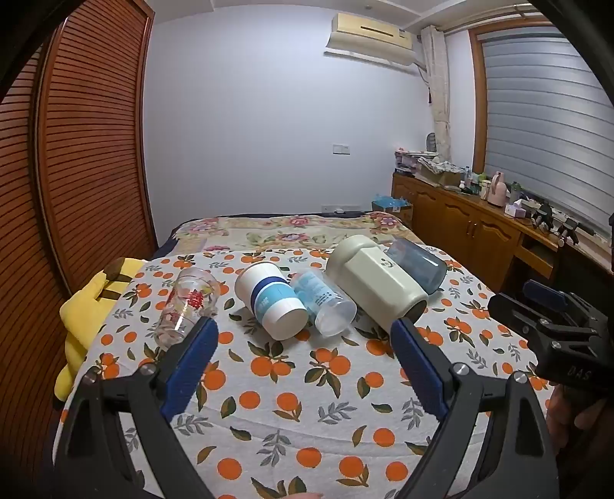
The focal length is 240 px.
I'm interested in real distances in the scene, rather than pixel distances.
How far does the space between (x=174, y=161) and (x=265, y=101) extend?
1.003m

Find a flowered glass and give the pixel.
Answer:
(188,303)

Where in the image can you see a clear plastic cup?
[324, 303]

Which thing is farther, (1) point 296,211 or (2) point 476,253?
(1) point 296,211

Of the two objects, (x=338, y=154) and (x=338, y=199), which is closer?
(x=338, y=154)

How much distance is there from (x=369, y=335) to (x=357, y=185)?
2205mm

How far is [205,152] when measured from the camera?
73.56 inches

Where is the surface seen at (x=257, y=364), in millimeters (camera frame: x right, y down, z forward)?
(-53, 120, 236)

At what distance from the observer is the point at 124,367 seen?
0.638 ft

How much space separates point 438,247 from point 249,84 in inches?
84.00

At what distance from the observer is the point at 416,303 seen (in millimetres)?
246

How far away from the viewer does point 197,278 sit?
0.271m

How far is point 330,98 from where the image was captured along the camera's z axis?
1829 millimetres

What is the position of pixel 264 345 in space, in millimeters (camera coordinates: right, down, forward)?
(-48, 107, 262)

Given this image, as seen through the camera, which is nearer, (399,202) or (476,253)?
(476,253)

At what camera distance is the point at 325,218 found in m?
1.492

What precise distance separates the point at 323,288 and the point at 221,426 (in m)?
0.192

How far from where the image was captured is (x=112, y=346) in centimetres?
21.6

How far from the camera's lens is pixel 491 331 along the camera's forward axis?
0.266m
